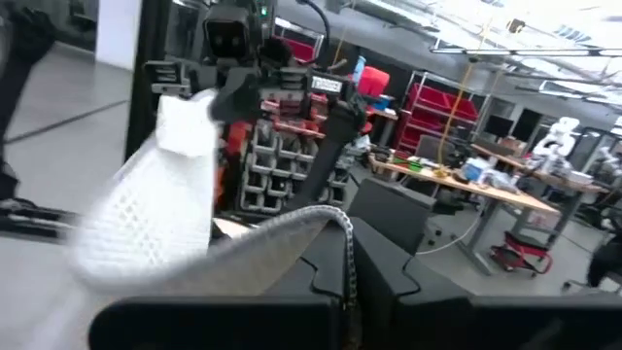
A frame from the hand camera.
Prompt: So how far away from us is the point at (361, 196) in this picture?
A) 7.7 feet
B) 3.6 feet
Response: A

Prompt: the point at (566, 178) further from lens than the point at (605, 258)
A) No
B) Yes
Response: B

Prompt: What's the depth to the point at (531, 178)?
A) 11.0 feet
B) 24.2 feet
Response: A

Prompt: In terms of depth, which comes first from the camera: the point at (295, 34) or the point at (417, 227)?
A) the point at (417, 227)
B) the point at (295, 34)
Response: A

Prompt: For this image, determine the depth of the point at (24, 318).
A) 1.5 feet
B) 3.3 feet
Response: A

